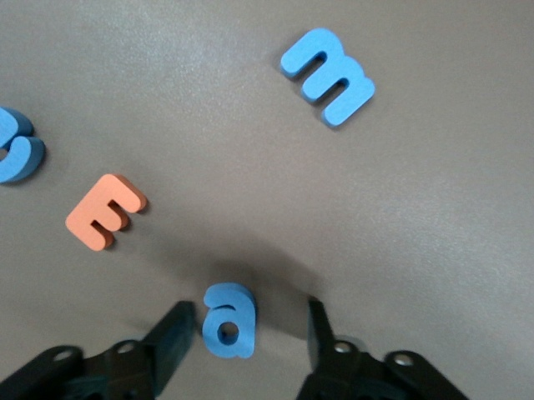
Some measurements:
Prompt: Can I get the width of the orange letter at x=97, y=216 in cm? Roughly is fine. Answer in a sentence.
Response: Side to side, the width of the orange letter at x=97, y=216 is about 2cm.

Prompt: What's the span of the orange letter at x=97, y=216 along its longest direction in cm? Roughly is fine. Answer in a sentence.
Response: Measured end to end, the orange letter at x=97, y=216 is approximately 3cm.

